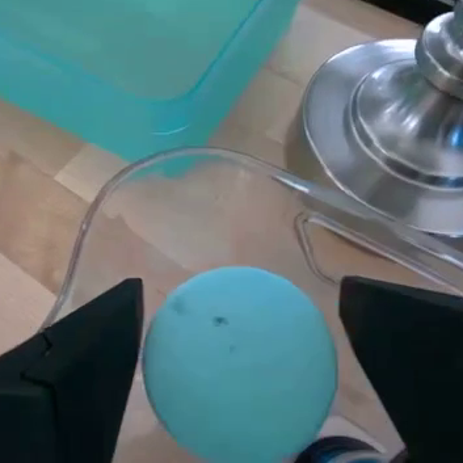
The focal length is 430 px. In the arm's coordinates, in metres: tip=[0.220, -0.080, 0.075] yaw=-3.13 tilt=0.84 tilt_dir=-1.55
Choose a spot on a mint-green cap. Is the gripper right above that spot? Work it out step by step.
Mint-green cap: pixel (239, 344)
Going straight down, the gripper lands at: (248, 297)
Offset right in the picture ~ -0.003 m
Offset up in the picture ~ -0.014 m
Picture right, in the arm's axes = (cos(yaw), sin(yaw)) = (cos(-3.13), sin(-3.13)) = (-1.000, -0.012)
Picture up, in the arm's axes = (-sin(yaw), cos(yaw)) = (0.012, -1.000)
Move = offset right * picture right + offset up * picture up = -0.003 * (-1.000, -0.012) + (-0.014) * (0.012, -1.000) = (0.003, 0.014) m
Target = tip + move = (0.220, -0.080) + (0.003, 0.014) = (0.223, -0.066) m
Length of the move = sqrt(0.003**2 + 0.014**2) = 0.014 m
Lined up (within 0.02 m)? 0.014 < 0.02, so yes
